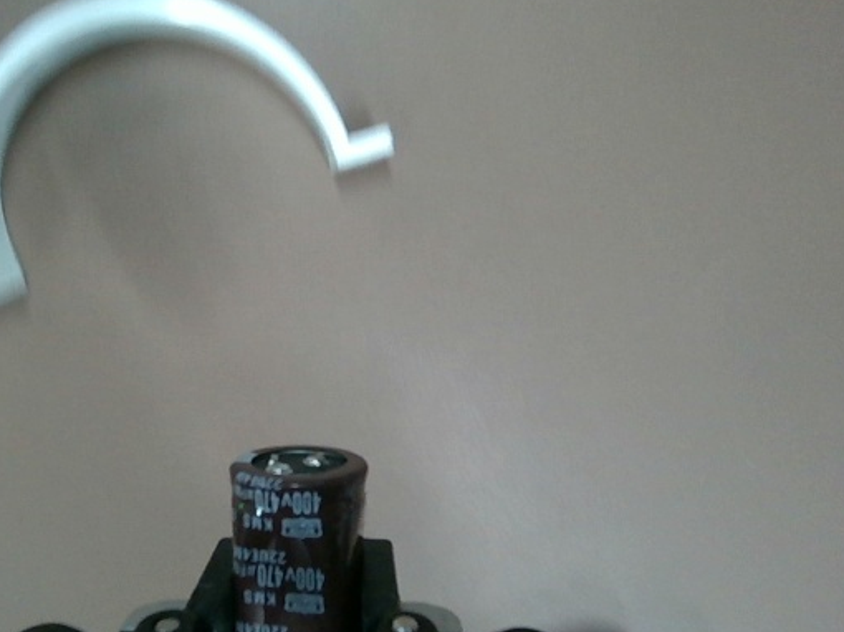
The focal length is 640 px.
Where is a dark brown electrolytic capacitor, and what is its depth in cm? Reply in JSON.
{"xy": [298, 517], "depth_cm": 12.6}
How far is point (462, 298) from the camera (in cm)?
30.7
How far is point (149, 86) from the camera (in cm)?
27.3
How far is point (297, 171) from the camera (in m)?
0.29
